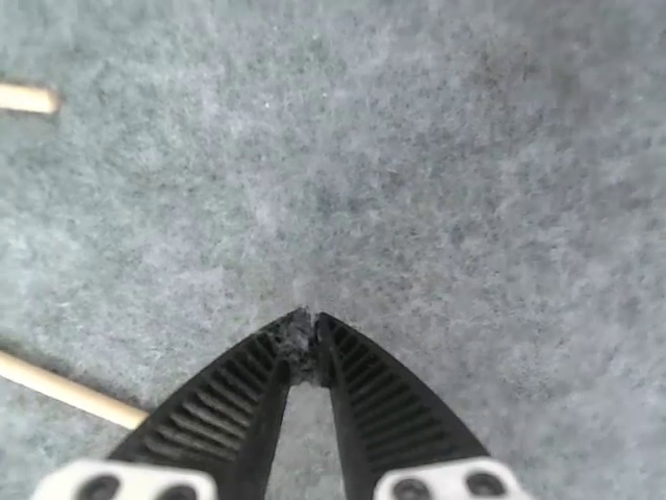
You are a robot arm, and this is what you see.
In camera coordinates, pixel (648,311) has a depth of 14 centimeters.
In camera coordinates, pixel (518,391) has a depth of 15 centimeters.
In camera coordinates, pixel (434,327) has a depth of 14 centimeters.
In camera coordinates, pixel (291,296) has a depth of 14 centimeters.
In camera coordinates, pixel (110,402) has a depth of 14 centimeters.
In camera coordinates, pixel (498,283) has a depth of 14 centimeters.
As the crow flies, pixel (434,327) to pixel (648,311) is 6 centimeters.
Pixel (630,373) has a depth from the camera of 15 centimeters.
